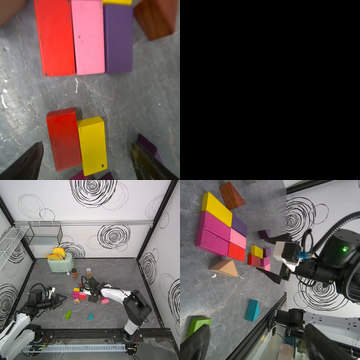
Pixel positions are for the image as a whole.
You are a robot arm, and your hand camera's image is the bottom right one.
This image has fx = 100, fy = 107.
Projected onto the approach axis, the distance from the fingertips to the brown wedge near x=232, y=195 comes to nineteen centimetres.
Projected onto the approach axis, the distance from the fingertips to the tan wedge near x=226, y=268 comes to eleven centimetres.
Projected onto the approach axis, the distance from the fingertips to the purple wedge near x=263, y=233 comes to thirty-two centimetres.
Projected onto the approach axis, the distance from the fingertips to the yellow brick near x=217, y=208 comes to fifteen centimetres.
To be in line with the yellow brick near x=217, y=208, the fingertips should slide seven centimetres left.
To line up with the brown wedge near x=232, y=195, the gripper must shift left.
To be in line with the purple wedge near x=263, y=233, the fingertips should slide three centimetres right.
